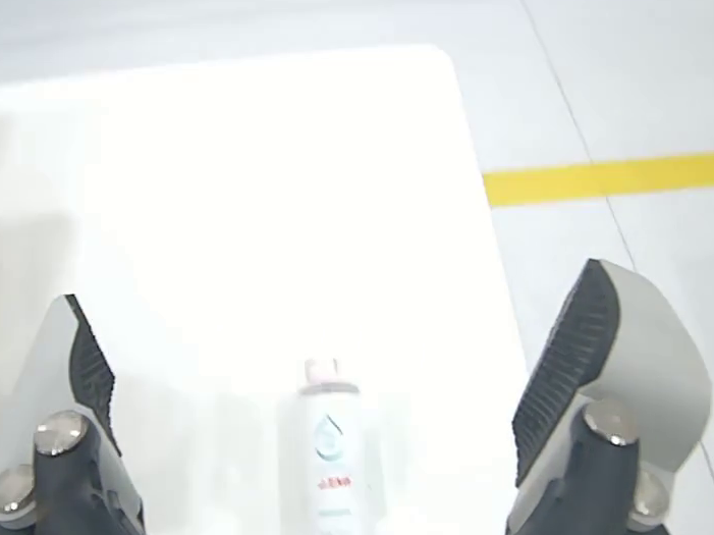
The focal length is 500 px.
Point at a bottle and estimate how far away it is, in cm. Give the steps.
Location: (341, 524)
Edges: (306, 462), (365, 459)
Span in pixels = √((365 − 306)² + (462 − 459)²) = 59 px
Actual span ≈ 3.2 cm
Depth = focal length × actual span / span in pixels = 500 × 3.2 / 59 = 27.1 cm
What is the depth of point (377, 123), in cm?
40.9
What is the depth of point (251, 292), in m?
0.345
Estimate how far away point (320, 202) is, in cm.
37.6
